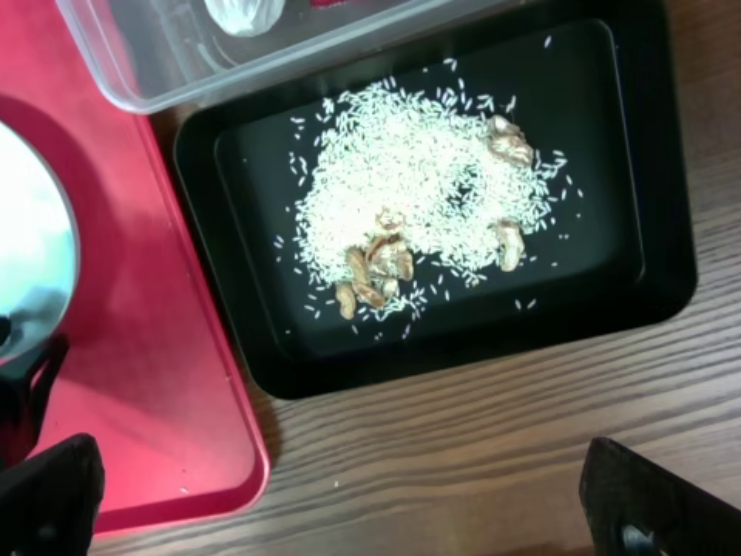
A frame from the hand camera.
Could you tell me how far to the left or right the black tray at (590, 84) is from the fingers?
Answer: Right by 14 cm
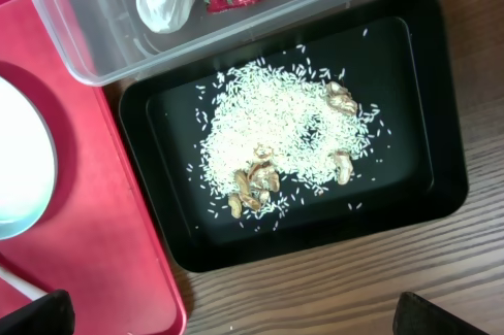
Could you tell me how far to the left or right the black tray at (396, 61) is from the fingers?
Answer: Right by 14 cm
